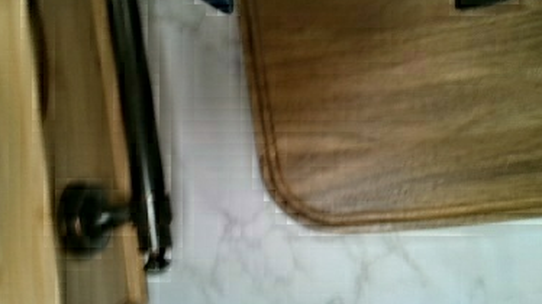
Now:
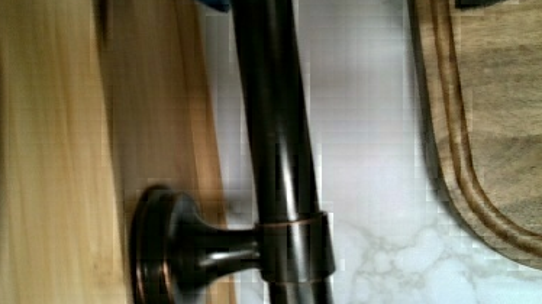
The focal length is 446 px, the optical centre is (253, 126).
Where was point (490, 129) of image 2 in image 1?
[289, 149]
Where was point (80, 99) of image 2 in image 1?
[31, 135]
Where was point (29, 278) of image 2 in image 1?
[7, 217]
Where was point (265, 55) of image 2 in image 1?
[133, 110]
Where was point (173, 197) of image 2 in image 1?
[86, 185]
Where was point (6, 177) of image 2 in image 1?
out of view
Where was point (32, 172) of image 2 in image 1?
[9, 169]
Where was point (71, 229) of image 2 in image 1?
[26, 194]
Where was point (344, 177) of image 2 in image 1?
[213, 179]
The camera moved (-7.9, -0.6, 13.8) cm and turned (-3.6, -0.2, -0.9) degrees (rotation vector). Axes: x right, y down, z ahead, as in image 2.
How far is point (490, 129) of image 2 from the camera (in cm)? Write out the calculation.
Match in image 1: (289, 149)
Lens distortion: small
Corrected for the turn = (289, 149) rotated by (3.6, 0.2, 0.9) degrees = (290, 122)
Parallax in x = 290 - 490 = -200 px
Pixels from centre = 290 - 253 = 37 px
Depth = (focal length * move right - pixels from centre * move ahead) / parallax = (446 * (-7.9) - 37 * 13.8) / (-200) = (-3523.4 - 510.6) / (-200) = -4034 / (-200) = 20.2 cm
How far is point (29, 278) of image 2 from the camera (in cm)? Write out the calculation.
Match in image 1: (7, 217)
Lens distortion: small
Corrected for the turn = (7, 217) rotated by (3.6, 0.2, 0.9) degrees = (10, 184)
Parallax in y = 184 - 278 = -94 px
Pixels from centre = 184 - 126 = 58 px
Depth = (focal length * move down - pixels from centre * move ahead) / parallax = (446 * (-0.6) - 58 * 13.8) / (-94) = (-267.6 - 800.4) / (-94) = -1068 / (-94) = 11.4 cm
